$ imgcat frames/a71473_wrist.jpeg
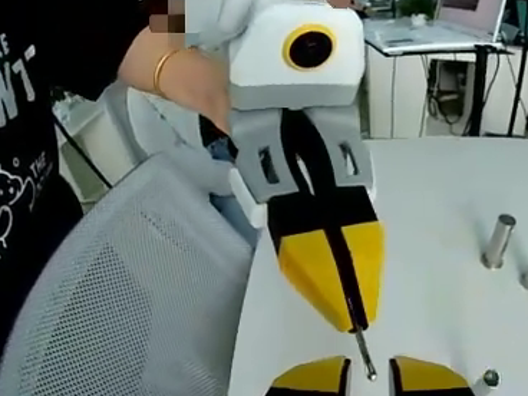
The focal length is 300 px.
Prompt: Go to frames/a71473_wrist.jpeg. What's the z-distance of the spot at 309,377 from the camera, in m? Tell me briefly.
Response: Its depth is about 0.087m.

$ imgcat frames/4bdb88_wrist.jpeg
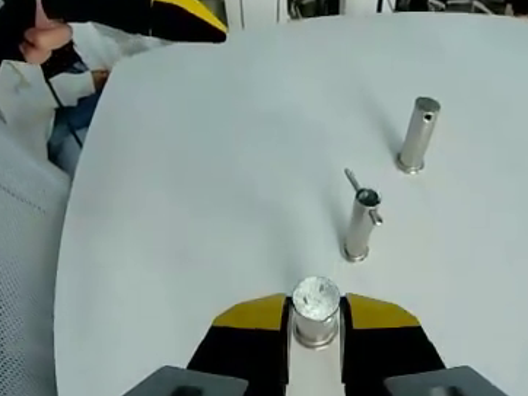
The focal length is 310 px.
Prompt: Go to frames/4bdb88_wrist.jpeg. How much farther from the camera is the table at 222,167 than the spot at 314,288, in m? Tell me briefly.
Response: Something like 0.139m.

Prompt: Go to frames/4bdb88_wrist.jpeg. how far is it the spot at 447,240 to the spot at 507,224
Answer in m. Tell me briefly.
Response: About 0.060m, straight-line.

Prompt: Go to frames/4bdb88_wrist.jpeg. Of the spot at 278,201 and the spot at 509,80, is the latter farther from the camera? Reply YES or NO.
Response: YES

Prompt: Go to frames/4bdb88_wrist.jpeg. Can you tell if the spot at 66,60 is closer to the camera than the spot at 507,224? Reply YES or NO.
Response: NO

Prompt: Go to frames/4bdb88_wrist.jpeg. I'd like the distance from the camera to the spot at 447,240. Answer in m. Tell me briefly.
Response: I'd estimate 0.191m.

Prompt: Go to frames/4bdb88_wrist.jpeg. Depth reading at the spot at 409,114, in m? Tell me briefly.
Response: I'd estimate 0.277m.

